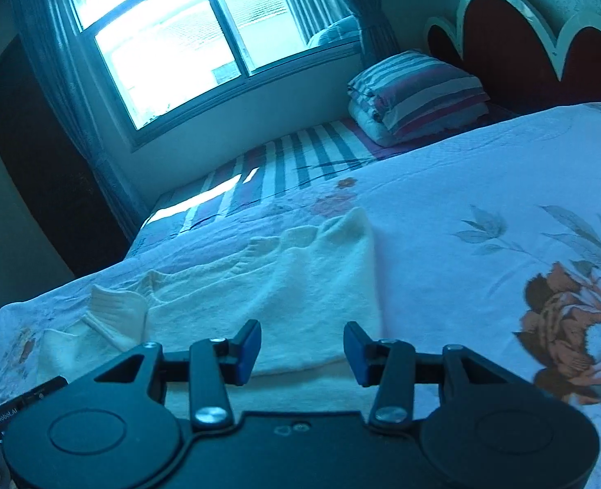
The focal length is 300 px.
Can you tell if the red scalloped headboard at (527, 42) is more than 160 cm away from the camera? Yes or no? No.
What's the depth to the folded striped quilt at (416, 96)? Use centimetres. 105.1 cm.
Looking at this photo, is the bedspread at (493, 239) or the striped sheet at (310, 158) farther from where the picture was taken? The striped sheet.
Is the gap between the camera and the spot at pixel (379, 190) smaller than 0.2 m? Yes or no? No.
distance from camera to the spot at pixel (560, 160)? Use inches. 10.8 in.
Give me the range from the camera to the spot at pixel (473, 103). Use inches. 40.2 in.
